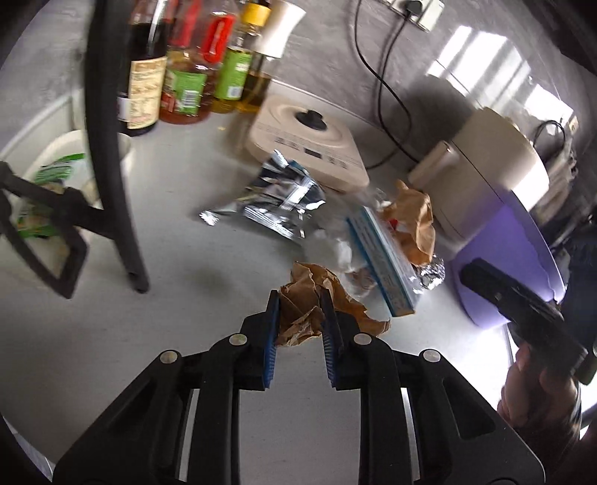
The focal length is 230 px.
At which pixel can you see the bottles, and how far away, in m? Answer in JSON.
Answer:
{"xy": [186, 75], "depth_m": 0.200}

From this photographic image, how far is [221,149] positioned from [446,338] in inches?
14.46

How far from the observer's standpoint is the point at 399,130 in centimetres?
43.7

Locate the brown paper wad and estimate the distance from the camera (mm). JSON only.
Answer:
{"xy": [313, 298], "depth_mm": 127}

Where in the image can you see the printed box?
(384, 261)

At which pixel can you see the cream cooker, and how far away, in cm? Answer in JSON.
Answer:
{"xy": [309, 141], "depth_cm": 29.6}

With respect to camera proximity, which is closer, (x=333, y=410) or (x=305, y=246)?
(x=333, y=410)

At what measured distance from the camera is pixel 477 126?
0.964 feet

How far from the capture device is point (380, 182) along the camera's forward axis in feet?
1.229

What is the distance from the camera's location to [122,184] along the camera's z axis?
0.219 feet

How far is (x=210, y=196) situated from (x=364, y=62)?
37.4 centimetres

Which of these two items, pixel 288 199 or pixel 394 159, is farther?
pixel 394 159

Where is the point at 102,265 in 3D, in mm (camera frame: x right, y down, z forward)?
(-147, 19, 125)

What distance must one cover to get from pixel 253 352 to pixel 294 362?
93 millimetres

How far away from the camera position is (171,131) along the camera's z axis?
0.241m

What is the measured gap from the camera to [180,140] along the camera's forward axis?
23.8 cm

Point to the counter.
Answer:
[111, 354]

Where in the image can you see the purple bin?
(503,269)

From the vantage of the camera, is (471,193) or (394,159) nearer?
(471,193)

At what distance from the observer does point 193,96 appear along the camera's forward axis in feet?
0.748

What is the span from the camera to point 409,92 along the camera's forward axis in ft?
1.185

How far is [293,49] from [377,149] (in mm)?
275

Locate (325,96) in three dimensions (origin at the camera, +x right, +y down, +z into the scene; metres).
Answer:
(0.056, -0.287, 0.391)
